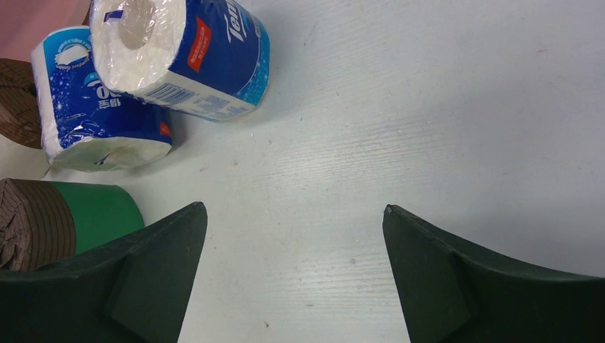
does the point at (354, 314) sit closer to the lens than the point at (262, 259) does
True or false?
true
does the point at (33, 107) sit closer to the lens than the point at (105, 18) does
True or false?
false
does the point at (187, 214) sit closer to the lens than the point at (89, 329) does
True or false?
false
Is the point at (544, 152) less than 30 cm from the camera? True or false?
true
